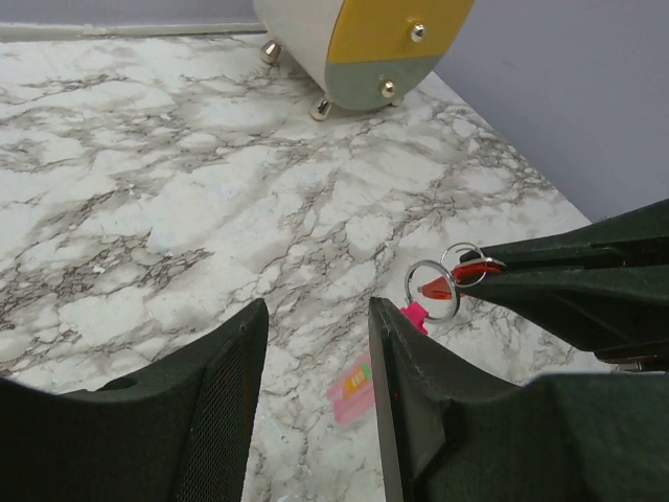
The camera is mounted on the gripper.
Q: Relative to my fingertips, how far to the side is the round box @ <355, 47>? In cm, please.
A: right by 3
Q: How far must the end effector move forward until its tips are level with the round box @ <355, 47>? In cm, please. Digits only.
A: 39
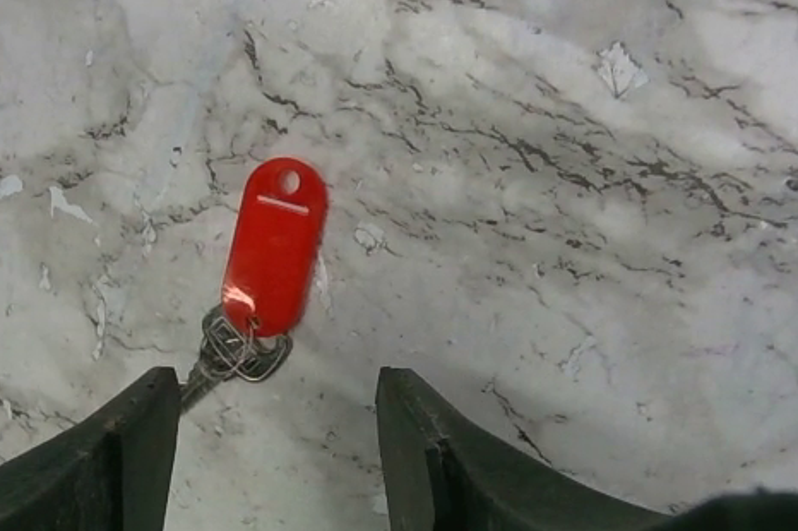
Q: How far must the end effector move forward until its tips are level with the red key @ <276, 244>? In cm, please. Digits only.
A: 4
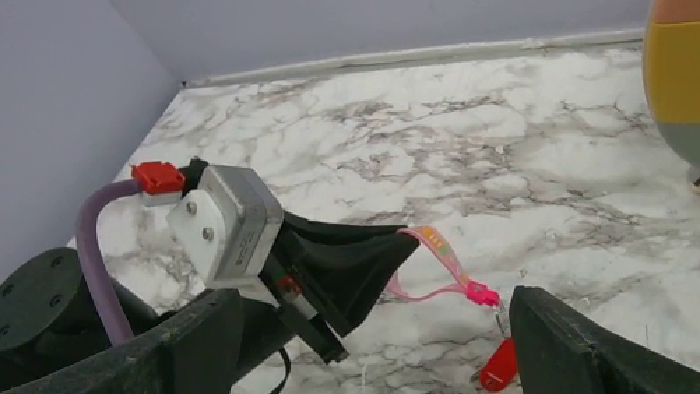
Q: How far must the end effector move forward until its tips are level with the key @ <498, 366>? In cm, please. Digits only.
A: 10
